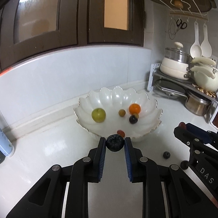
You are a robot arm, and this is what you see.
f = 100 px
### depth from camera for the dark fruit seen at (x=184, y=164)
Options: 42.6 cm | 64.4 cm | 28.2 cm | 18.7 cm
18.7 cm

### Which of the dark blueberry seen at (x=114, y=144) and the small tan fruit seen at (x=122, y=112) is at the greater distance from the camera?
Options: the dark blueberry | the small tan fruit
the small tan fruit

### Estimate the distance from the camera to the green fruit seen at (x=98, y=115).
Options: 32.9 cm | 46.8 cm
32.9 cm

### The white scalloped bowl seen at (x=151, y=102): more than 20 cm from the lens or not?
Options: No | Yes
Yes

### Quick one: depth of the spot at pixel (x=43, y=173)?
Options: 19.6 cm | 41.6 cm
19.6 cm

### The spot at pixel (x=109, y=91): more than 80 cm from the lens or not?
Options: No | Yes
No

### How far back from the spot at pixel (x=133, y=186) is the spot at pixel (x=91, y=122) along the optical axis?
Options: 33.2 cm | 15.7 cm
15.7 cm

